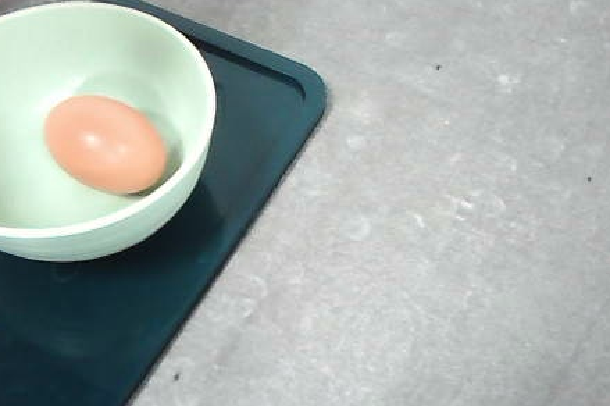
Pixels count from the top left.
the brown egg physical width ... 1.6 inches
